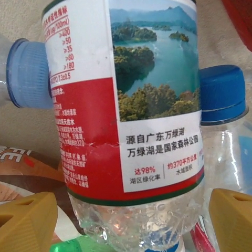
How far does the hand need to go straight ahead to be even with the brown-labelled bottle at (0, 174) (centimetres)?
0.6 cm
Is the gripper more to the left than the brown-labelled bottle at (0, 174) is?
nope
